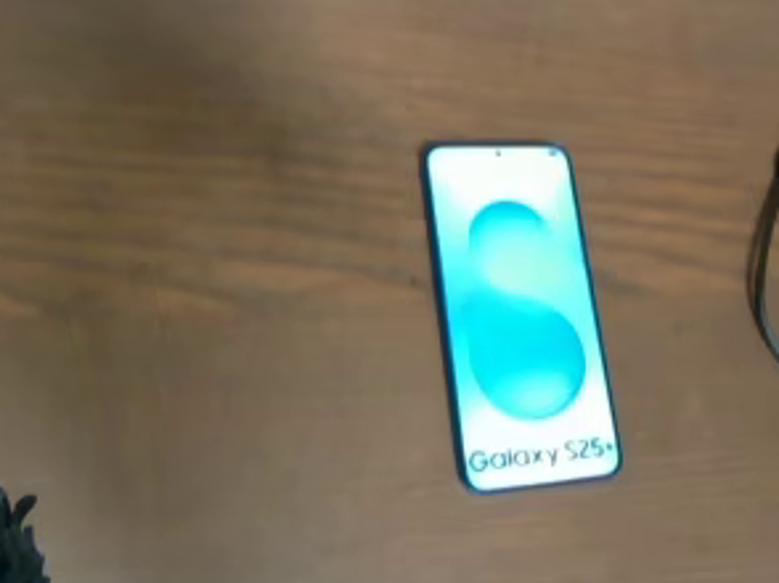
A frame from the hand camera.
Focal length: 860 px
At its longest, the phone at pixel (515, 274) measures roughly 15.5 centimetres.
The distance between the lens and the phone at pixel (515, 274) is 39.2 centimetres.
